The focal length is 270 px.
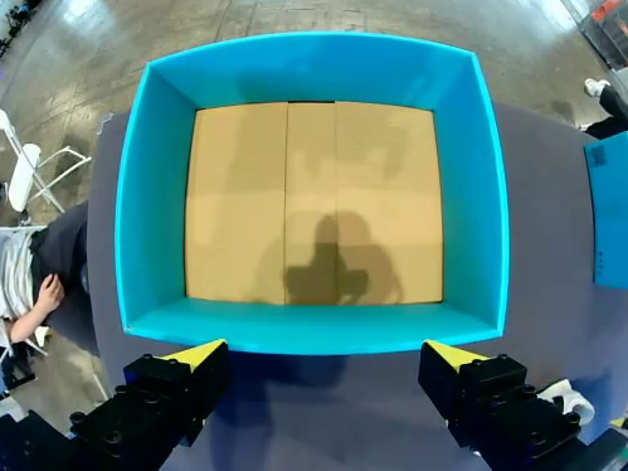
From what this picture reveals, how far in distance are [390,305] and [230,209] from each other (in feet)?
0.806

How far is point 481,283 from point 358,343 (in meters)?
0.144

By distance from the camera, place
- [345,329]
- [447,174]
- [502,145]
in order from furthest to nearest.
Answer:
[502,145]
[447,174]
[345,329]

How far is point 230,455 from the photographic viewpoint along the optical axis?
0.335 m

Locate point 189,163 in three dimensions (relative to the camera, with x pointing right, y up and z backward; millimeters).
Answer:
(-182, 106, -348)

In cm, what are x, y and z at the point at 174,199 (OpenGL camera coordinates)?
(-18.5, 4.8, -31.6)

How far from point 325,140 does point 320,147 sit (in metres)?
0.013

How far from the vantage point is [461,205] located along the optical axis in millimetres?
281

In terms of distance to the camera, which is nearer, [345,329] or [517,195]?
[345,329]

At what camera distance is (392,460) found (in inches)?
12.75

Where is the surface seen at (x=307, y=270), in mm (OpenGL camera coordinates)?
(-8, -44, -337)

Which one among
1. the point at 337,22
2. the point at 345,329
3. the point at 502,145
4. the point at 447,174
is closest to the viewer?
the point at 345,329

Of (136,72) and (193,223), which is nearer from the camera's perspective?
(193,223)

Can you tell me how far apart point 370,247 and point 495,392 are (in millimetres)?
279

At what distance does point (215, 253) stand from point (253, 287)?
0.227ft

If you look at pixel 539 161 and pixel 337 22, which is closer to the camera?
pixel 539 161

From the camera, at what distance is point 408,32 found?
3.751 ft

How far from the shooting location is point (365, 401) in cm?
33.1

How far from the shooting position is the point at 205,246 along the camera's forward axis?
0.344m

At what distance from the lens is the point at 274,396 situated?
337 mm

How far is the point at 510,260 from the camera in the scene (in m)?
0.330

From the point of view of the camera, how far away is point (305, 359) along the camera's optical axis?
33.7cm

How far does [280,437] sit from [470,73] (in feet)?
1.841
